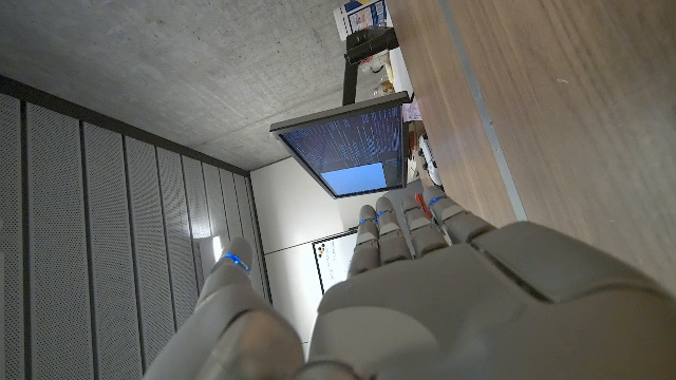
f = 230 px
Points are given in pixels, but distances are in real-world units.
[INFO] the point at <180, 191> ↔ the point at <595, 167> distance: 202 cm
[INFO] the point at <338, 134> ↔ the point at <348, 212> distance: 166 cm
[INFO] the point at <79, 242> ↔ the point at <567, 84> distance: 164 cm
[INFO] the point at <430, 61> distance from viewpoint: 37 cm
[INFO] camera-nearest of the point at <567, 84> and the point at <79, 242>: the point at <567, 84>
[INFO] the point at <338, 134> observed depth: 67 cm
